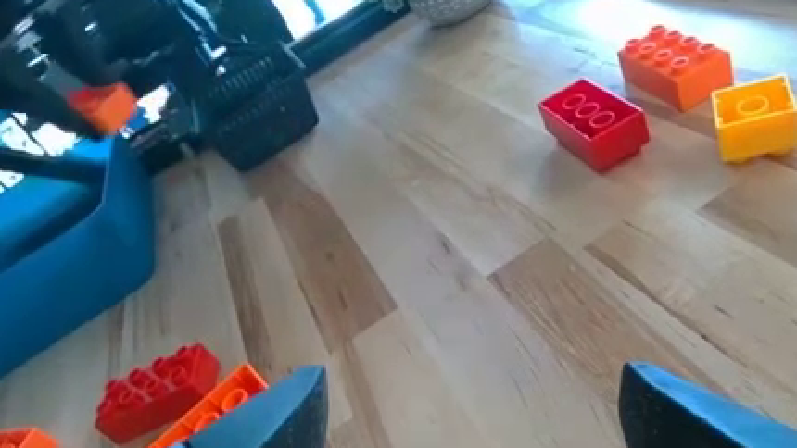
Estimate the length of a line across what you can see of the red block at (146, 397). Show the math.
Actual size ~ 7.3 cm
Edge pixels: (94, 423), (218, 364)
Size in pixels = sqrt((218 - 94)**2 + (423 - 364)**2) = 137 px
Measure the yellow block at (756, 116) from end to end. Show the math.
Actual size ~ 3.4 cm
Edge pixels: (750, 84), (763, 153)
Size in pixels = sqrt((763 - 750)**2 + (153 - 84)**2) = 70 px
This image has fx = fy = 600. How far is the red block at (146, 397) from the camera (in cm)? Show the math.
Depth = focal length * actual size / size in pixels = 600 * 7.3 / 137 = 32.0 cm
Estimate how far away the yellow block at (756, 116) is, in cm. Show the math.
Depth = focal length * actual size / size in pixels = 600 * 3.4 / 70 = 29.1 cm
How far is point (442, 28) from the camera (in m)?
0.591
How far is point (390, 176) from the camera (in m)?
0.418
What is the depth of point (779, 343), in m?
0.211
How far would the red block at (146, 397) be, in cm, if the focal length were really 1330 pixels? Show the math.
Depth = focal length * actual size / size in pixels = 1330 * 7.3 / 137 = 70.9 cm
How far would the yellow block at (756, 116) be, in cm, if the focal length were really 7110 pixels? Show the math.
Depth = focal length * actual size / size in pixels = 7110 * 3.4 / 70 = 345.3 cm
